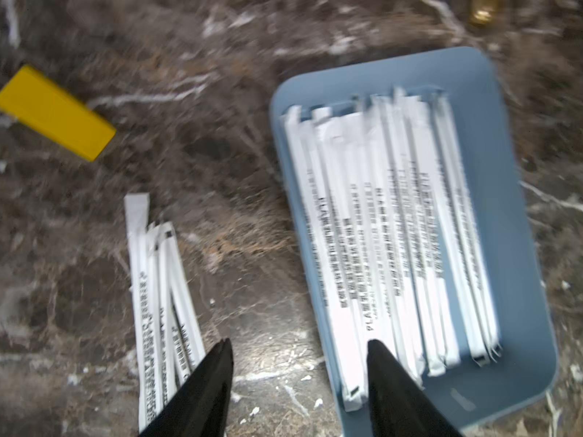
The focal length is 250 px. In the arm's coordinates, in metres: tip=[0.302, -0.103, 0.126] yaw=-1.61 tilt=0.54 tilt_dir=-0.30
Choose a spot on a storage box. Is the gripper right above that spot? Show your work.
Storage box: at (517, 321)
Where the gripper would land: (273, 282)
Error right in the picture ≈ 0.218 m
Error up in the picture ≈ -0.036 m
Picture right, in the arm's axes = (cos(yaw), sin(yaw)) = (cos(-1.61), sin(-1.61)) = (-0.039, -0.999)
Picture up, in the arm's axes = (-sin(yaw), cos(yaw)) = (0.999, -0.039)
Move = error right × picture right + error up × picture up = 0.218 × (-0.039, -0.999) + (-0.036) × (0.999, -0.039) = (-0.044, -0.216) m
Target = tip + move = (0.302, -0.103) + (-0.044, -0.216) = (0.258, -0.319) m
Length of the move = √((-0.044)² + (-0.216)²) = 0.220 m
Lined up (within 0.02 m)? 0.220 ≥ 0.02, so no
